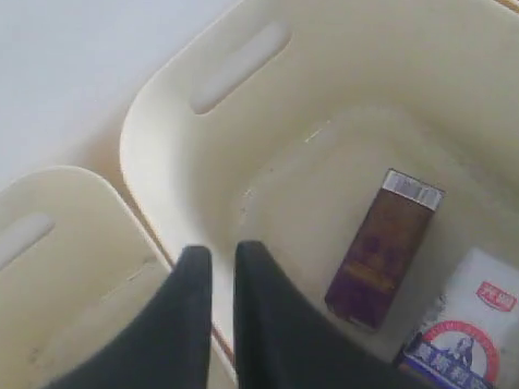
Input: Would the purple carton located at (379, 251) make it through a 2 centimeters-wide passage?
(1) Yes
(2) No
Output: (2)
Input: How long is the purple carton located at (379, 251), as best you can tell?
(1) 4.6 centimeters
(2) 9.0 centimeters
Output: (2)
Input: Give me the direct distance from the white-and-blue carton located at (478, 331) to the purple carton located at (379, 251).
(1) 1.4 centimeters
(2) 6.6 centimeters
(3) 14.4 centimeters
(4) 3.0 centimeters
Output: (2)
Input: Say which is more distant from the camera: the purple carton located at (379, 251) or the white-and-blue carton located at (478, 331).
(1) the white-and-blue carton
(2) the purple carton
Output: (2)
